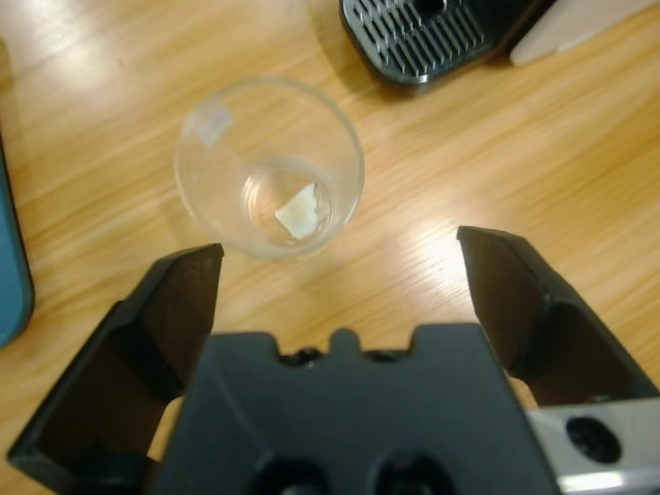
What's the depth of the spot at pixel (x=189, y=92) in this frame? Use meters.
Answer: 0.195
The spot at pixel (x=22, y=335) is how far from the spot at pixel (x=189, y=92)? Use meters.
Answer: 0.186
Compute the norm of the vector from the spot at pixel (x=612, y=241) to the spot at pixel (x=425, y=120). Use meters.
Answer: 0.157
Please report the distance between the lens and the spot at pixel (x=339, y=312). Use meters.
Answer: 0.200
